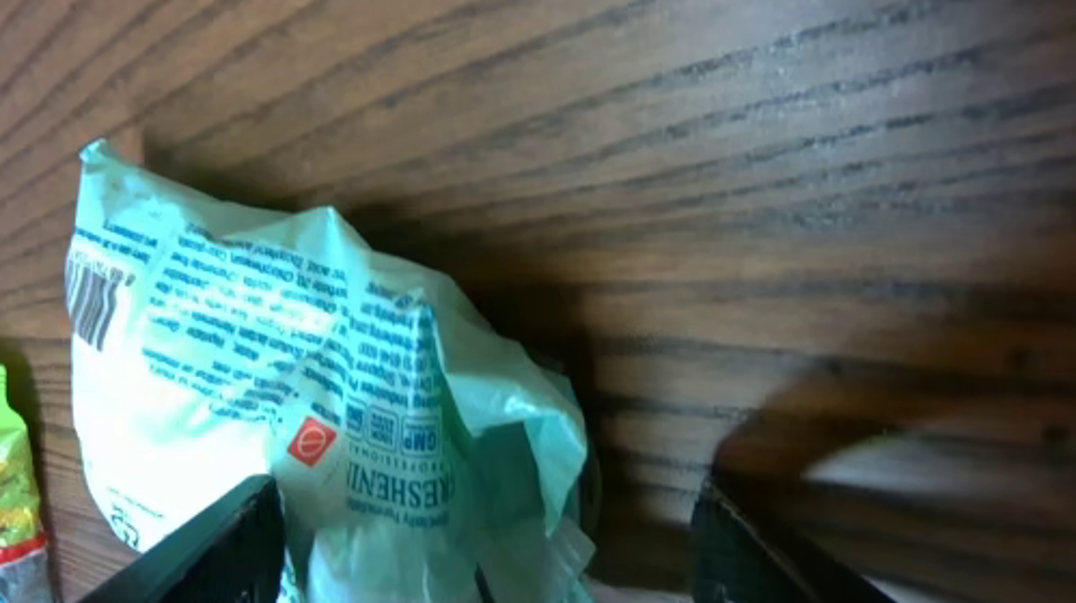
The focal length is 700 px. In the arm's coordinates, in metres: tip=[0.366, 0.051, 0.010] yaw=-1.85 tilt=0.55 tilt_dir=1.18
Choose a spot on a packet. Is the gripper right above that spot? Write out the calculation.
Packet: pixel (296, 358)
Going straight down, the gripper lands at: (481, 514)
Gap right in the image ≈ -0.024 m
Gap up in the image ≈ 0.020 m
Image right, in the arm's axes = (cos(yaw), sin(yaw)) = (cos(-1.85), sin(-1.85)) = (-0.276, -0.961)
Image up, in the arm's axes = (-sin(yaw), cos(yaw)) = (0.961, -0.276)
Move = gap right · image right + gap up · image up = -0.024 · (-0.276, -0.961) + 0.020 · (0.961, -0.276) = (0.026, 0.018) m
New position = tip + move = (0.366, 0.051) + (0.026, 0.018) = (0.392, 0.069) m
Distance to move = √(0.026² + 0.018²) = 0.032 m
Lined up (within 0.02 m)? 0.032 ≥ 0.02, so no
